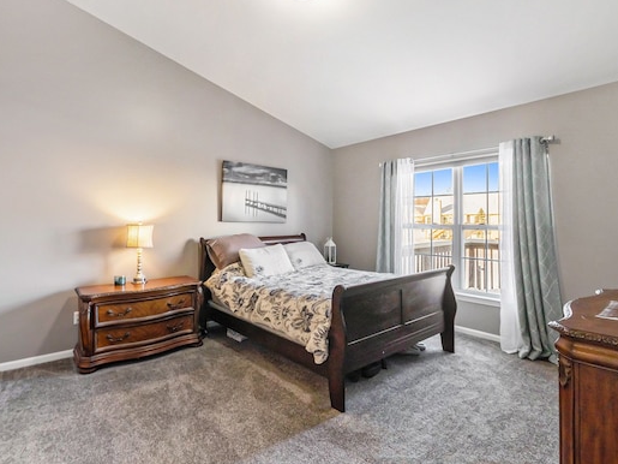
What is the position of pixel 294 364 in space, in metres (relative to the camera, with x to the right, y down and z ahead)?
(-0.14, 1.15, 2.94)

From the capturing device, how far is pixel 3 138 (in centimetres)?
259

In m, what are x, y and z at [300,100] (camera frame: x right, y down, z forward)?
(-0.11, -1.58, 3.99)

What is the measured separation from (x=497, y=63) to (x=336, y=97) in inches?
62.2

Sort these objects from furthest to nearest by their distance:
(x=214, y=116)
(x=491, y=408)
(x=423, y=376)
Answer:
(x=214, y=116) → (x=423, y=376) → (x=491, y=408)

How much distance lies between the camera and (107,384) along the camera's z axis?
2477 mm

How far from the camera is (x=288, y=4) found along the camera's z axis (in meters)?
2.61

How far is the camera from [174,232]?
11.7 feet

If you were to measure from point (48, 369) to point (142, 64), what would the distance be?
9.65 ft

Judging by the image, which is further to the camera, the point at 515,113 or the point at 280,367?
the point at 515,113

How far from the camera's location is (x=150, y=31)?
10.3ft

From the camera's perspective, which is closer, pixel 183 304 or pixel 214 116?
pixel 183 304

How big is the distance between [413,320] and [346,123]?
8.59 ft

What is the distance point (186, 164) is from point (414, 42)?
2.52m

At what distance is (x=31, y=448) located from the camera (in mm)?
1754

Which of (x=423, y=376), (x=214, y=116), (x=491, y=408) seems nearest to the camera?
(x=491, y=408)

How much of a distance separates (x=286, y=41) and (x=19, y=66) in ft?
7.46

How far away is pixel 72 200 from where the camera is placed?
115 inches

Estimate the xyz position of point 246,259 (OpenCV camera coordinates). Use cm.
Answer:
(-66, 28, 350)

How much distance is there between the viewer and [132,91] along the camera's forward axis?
324 cm

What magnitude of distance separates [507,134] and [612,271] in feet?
4.91

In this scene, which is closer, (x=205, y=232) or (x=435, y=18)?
(x=435, y=18)

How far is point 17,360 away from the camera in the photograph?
8.88 feet
